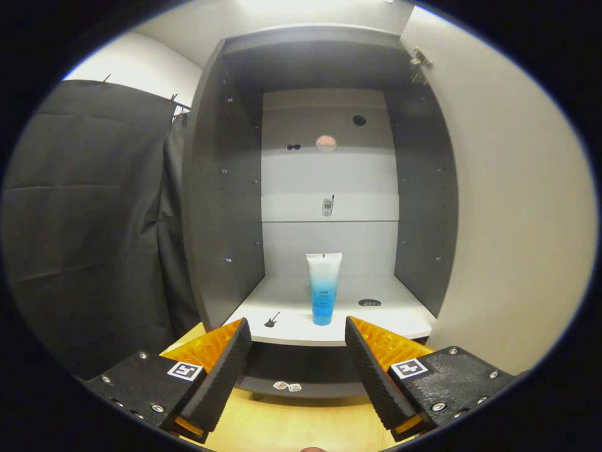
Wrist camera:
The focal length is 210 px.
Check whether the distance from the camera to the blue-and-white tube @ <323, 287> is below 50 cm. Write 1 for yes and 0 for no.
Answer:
1
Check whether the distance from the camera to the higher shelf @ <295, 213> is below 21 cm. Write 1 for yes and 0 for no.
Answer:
0
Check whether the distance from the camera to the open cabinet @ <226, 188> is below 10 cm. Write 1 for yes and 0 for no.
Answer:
0
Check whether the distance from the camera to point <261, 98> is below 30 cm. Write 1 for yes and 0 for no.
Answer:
0
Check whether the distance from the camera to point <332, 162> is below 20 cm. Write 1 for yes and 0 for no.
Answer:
0
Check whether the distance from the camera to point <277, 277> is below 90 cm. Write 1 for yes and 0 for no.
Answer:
1
